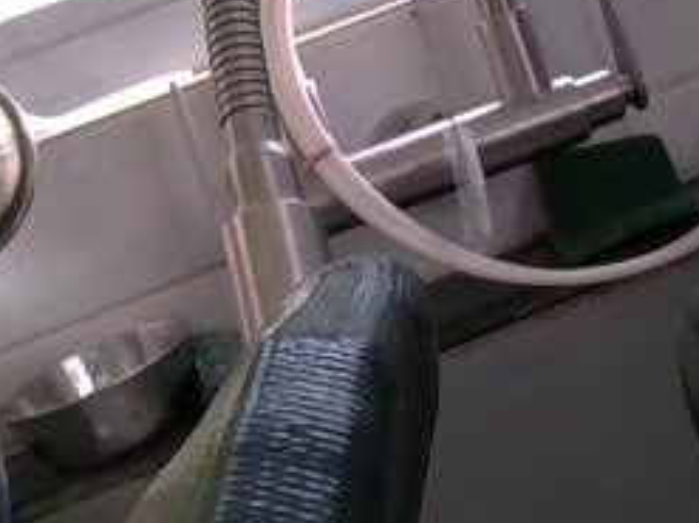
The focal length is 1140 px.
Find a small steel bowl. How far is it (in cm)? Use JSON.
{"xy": [120, 391], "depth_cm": 45.6}
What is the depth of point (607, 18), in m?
0.496
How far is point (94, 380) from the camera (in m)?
0.487
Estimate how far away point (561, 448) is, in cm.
48.7
